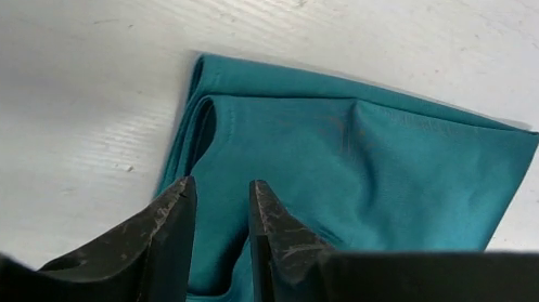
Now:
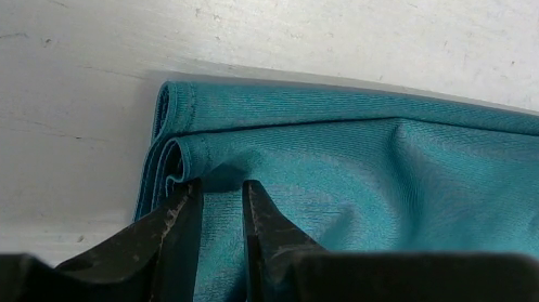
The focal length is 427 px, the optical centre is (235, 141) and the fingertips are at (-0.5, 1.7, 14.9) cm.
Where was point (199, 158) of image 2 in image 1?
[223, 114]
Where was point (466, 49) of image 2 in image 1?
[401, 58]
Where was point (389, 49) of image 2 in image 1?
[347, 52]
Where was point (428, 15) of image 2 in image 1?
[372, 31]
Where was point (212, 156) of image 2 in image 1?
[232, 113]
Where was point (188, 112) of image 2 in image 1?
[216, 77]
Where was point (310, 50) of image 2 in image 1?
[294, 47]
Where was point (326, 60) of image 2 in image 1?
[305, 54]
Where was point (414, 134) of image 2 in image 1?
[368, 113]
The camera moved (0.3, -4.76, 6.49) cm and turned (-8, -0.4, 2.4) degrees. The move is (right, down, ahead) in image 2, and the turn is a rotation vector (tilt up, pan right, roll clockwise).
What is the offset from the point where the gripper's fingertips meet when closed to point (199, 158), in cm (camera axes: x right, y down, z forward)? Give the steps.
In image 1: (223, 114)
Lens distortion: small
With the camera's turn undone = (223, 114) rotated by (8, 0.4, -2.4) degrees = (223, 54)
Parallax in y = 54 - 158 = -104 px
Pixels from centre = 54 - 141 = -87 px
Depth = (focal length * move down - pixels from centre * move ahead) / parallax = (427 * (-4.76) - (-87) * 6.49) / (-104) = (-2032.52 - (-564.63)) / (-104) = -1467.89 / (-104) = 14.1 cm
Right of the camera = (x - centre x) * depth / focal length = (199 - 235) * 14.1 / 427 = -1.2 cm
Down from the camera = (y - centre y) * depth / focal length = (158 - 141) * 14.1 / 427 = 0.6 cm
From the fingertips = (right, down, depth) - fingertips = (-1.2, 0.6, 14.1) - (-0.5, 1.7, 14.9) = (-0.7, -1.1, -0.8) cm
Between the fingers? maybe
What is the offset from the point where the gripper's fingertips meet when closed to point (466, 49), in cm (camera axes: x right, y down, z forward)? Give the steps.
In image 1: (401, 58)
Lens distortion: small
With the camera's turn undone = (401, 58) rotated by (8, 0.4, -2.4) degrees = (406, -14)
Parallax in y = -14 - 49 = -63 px
Pixels from centre = -14 - 141 = -155 px
Depth = (focal length * move down - pixels from centre * move ahead) / parallax = (427 * (-4.76) - (-155) * 6.49) / (-63) = (-2032.52 - (-1005.95)) / (-63) = -1026.57 / (-63) = 16.3 cm
Right of the camera ~ 9.0 cm
Down from the camera ~ -3.6 cm
From the fingertips = (right, down, depth) - fingertips = (9.0, -3.6, 16.3) - (-0.5, 1.7, 14.9) = (9.5, -5.3, 1.4) cm
Between the fingers? no
